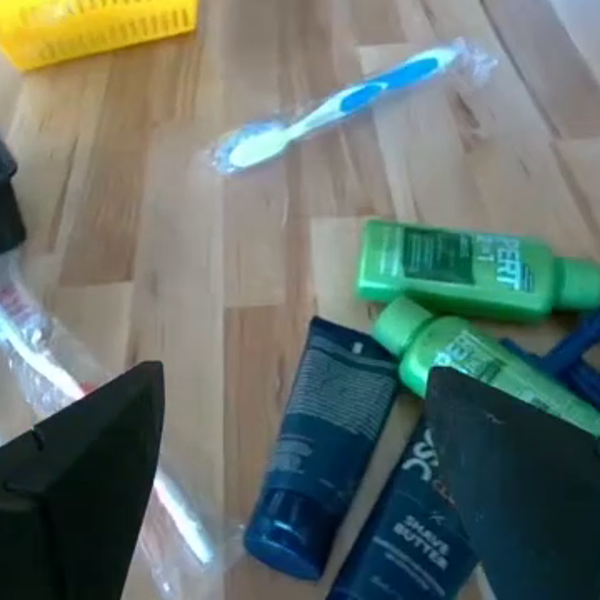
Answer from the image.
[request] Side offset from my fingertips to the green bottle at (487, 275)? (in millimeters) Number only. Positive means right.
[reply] 87
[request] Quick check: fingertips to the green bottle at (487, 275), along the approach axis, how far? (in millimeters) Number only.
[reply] 115
